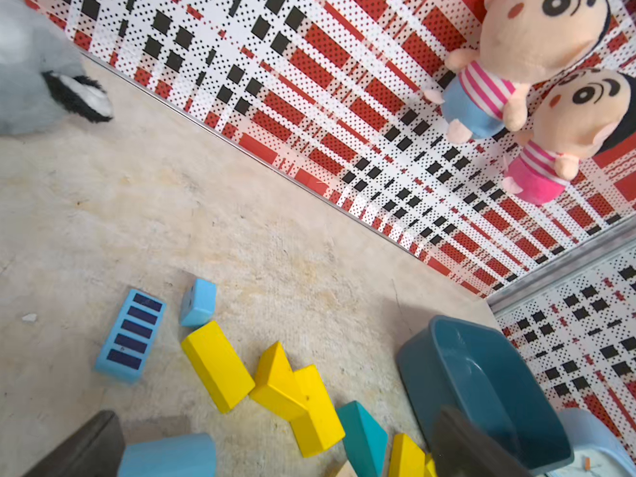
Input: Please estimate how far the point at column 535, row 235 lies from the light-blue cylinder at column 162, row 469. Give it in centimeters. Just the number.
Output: 80.6
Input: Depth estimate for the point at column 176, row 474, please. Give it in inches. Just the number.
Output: 6.8
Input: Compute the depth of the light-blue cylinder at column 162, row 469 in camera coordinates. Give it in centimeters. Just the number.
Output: 16.8
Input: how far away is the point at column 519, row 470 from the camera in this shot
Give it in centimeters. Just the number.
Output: 7.6
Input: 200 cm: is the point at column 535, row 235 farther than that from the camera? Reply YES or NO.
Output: NO
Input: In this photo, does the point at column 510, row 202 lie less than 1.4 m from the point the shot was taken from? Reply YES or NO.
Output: YES
